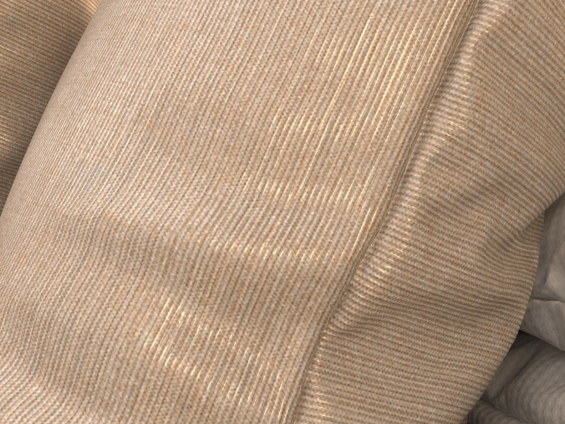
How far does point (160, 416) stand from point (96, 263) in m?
0.07

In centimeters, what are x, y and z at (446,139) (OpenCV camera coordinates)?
(7, -3, 30)

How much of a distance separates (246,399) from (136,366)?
0.15 feet

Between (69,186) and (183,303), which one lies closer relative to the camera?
(183,303)

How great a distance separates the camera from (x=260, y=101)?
1.00 ft

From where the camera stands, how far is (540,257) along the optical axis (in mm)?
409

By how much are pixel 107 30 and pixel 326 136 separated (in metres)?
0.14

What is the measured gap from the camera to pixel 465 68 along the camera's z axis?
298 mm

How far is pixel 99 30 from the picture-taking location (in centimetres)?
38

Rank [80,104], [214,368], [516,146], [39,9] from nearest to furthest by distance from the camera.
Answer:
1. [214,368]
2. [516,146]
3. [80,104]
4. [39,9]

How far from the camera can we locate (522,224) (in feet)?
1.12

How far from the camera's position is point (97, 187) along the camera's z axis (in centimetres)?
32

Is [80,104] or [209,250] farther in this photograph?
[80,104]

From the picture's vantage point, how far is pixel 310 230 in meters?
0.29

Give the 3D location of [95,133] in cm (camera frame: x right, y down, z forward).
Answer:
(-8, -4, 33)

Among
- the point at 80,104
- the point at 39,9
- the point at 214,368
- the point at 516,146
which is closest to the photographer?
the point at 214,368

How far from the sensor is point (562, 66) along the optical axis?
33 cm

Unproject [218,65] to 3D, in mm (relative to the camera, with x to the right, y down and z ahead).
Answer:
(-27, -62, 313)

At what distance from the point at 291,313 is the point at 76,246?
0.10 metres

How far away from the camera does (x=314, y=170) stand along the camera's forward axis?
0.98 feet

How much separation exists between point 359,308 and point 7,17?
30 centimetres

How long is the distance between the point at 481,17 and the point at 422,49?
0.03m

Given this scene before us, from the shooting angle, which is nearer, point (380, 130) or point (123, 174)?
point (380, 130)
